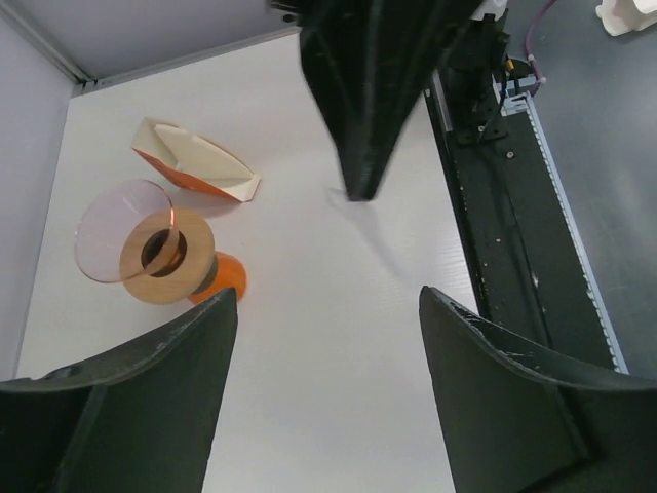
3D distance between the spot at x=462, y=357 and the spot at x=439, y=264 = 17.5 inches
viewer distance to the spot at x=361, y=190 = 7.6 inches
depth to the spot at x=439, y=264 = 21.1 inches
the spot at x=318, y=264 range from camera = 22.6 inches
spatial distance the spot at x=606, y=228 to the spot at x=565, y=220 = 1.9 inches
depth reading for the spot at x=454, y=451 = 4.5 inches
